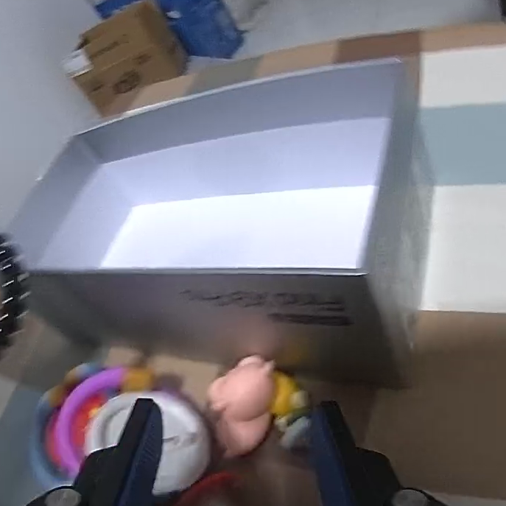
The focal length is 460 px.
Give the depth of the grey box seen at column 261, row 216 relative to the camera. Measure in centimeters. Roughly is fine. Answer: 22 centimeters
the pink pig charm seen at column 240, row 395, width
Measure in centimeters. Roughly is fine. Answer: 2 centimeters
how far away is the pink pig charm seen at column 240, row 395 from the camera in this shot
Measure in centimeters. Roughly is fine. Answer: 15 centimeters
